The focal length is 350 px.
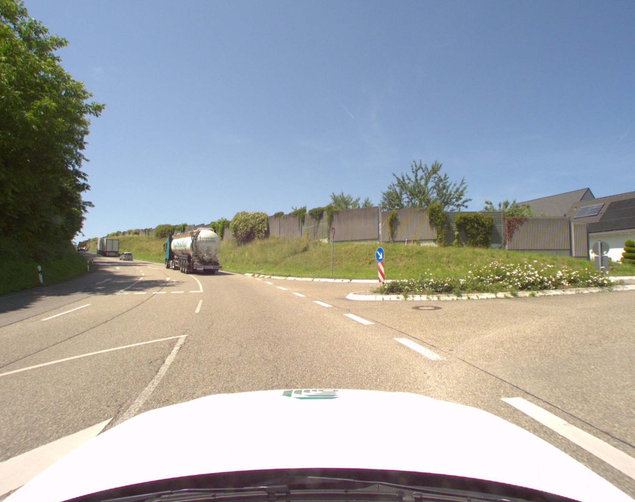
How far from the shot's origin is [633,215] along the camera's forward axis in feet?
122

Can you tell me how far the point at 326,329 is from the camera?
24.2 feet

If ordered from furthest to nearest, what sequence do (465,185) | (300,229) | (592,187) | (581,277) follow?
(592,187), (300,229), (465,185), (581,277)

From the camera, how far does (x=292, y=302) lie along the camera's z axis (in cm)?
1159

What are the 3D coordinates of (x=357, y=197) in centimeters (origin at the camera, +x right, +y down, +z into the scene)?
(477, -643, 4226)

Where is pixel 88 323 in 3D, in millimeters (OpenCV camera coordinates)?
(-5715, 1770, 8369)

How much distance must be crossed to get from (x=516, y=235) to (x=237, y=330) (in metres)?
27.1

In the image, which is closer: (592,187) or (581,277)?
(581,277)

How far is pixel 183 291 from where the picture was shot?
15.4m

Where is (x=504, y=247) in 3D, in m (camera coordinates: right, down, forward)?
(14.68, -0.24, 27.69)

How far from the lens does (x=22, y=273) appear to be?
1839 cm

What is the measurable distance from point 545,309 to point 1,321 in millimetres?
14020

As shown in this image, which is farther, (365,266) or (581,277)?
(365,266)

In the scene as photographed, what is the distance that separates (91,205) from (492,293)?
187 feet

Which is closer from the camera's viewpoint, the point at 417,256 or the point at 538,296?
the point at 538,296

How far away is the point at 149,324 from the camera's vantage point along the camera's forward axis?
8.18 m

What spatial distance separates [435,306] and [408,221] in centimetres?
2034

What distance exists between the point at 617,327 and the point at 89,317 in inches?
479

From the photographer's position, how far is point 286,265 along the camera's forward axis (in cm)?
3024

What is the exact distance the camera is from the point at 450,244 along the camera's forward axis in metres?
26.6

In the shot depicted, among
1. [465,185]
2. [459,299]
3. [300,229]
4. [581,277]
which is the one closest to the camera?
[459,299]

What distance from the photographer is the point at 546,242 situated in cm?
2771

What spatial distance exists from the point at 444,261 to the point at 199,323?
2092cm
